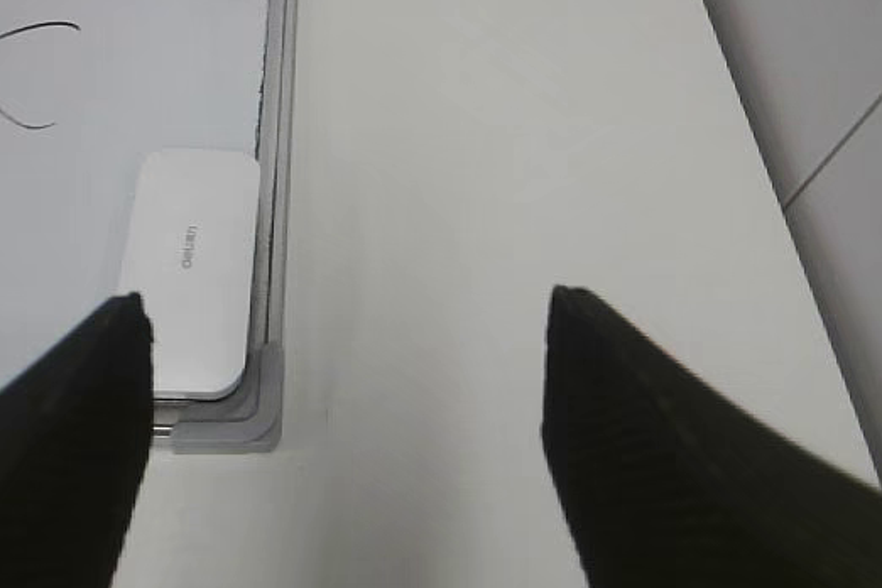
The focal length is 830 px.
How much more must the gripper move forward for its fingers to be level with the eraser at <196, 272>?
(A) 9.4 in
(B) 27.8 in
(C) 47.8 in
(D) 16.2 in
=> A
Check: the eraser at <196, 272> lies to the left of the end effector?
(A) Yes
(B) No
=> A
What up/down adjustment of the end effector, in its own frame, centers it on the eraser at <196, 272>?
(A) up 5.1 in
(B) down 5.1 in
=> B
